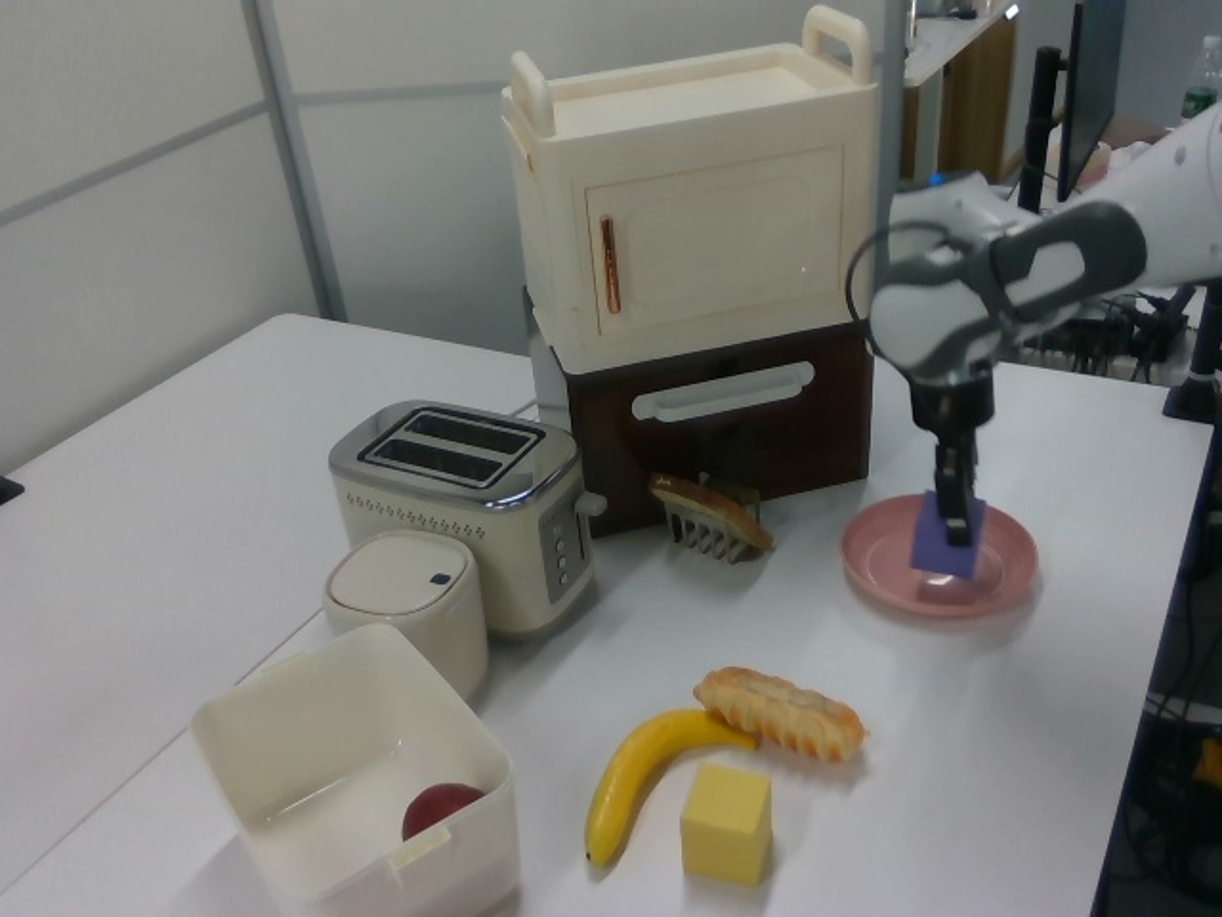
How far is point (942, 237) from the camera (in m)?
0.982
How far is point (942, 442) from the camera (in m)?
1.075
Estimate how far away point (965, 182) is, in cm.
97.1
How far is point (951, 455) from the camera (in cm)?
107.7
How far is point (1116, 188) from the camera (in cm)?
75.0
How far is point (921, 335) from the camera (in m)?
0.895
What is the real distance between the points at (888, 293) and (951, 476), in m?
0.225
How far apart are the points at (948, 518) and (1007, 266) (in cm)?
33.5
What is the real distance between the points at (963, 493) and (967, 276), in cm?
27.9
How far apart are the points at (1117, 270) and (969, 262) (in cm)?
11.5
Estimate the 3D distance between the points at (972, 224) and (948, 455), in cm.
22.5
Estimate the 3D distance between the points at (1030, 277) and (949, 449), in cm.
29.9
